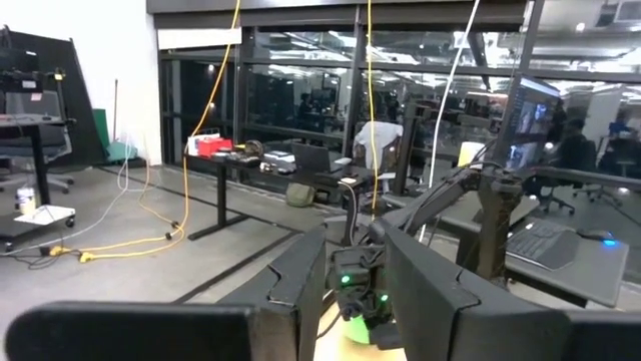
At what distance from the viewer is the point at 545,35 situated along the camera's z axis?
2939 millimetres

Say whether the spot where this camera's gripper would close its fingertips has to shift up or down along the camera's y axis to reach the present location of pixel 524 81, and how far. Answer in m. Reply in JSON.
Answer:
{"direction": "up", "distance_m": 0.328}

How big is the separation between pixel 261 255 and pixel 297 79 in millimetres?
2274

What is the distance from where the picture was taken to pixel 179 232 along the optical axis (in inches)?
122.72

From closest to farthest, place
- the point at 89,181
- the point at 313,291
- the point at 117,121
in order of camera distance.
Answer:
the point at 313,291 → the point at 89,181 → the point at 117,121

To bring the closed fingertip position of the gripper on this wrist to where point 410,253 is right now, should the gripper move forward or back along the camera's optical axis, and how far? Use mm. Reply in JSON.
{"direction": "back", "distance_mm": 26}

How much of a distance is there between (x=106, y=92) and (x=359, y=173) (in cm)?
428.1

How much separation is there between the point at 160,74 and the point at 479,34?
14.756ft

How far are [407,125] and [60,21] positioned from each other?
16.982 ft

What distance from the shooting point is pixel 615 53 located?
274.3cm

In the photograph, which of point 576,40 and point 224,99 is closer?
point 576,40

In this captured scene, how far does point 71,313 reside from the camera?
3.5cm

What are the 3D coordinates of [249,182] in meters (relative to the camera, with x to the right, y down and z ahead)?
(-1.032, -0.028, 4.548)

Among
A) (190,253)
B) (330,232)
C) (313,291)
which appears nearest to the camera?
(313,291)

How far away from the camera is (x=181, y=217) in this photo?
3.457 meters

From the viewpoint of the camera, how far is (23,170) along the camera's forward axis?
3910 mm

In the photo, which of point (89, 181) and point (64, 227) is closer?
point (64, 227)

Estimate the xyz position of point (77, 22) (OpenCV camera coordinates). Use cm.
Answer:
(-333.4, -218.6, 434.7)

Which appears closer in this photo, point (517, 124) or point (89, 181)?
point (517, 124)

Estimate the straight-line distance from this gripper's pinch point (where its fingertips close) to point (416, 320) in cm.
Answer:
3.7

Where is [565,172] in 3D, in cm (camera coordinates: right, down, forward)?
(229.6, -10.4, 304.8)

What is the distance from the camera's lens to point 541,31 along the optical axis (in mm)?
2944

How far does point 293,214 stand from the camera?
3784mm

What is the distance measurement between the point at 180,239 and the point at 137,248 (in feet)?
1.176

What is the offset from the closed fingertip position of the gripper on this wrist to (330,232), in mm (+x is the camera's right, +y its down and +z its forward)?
(56, 473, 3216)

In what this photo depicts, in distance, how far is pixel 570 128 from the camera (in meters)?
2.970

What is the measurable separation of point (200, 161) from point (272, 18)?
2.218 metres
